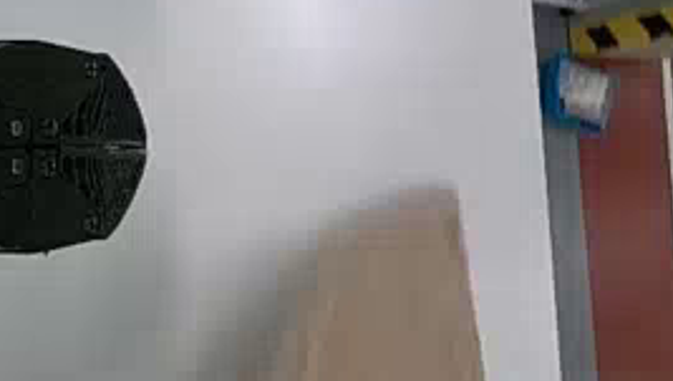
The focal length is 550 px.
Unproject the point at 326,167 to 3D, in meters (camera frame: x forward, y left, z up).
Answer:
(0.373, 0.007, 0.016)

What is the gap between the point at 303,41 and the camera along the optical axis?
0.360 m

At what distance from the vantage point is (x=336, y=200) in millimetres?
379

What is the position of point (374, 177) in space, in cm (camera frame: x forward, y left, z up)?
(39.8, -2.7, 1.0)

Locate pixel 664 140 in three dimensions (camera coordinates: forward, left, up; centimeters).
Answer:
(259.7, -156.0, 24.2)

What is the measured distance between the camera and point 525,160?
0.497 meters

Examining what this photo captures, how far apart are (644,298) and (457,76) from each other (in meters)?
2.433

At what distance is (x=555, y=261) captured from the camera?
1992mm

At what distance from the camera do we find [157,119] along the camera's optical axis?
305mm

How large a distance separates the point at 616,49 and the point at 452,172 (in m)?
1.780

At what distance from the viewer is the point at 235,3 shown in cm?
33.2

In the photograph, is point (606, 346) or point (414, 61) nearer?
point (414, 61)

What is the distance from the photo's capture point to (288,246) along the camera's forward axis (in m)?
0.358

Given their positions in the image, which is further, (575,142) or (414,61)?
(575,142)

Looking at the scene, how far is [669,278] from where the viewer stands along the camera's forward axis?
2628mm

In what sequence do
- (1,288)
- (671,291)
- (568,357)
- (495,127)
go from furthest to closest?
(671,291) > (568,357) > (495,127) > (1,288)

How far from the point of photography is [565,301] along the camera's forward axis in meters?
2.041

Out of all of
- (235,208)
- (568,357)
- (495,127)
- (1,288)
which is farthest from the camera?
(568,357)

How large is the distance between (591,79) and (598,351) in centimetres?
106.9

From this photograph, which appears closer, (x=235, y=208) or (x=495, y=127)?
(x=235, y=208)

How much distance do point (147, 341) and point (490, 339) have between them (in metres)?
0.290

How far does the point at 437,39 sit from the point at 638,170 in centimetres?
235.5

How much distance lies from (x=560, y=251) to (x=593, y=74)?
0.643 m
